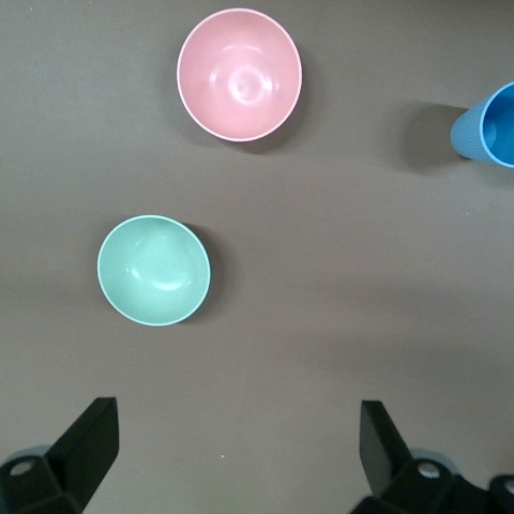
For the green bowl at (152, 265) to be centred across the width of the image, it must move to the right.
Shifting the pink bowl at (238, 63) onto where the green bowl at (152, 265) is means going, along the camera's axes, 11.5 cm left, 23.3 cm down and 6.0 cm forward.
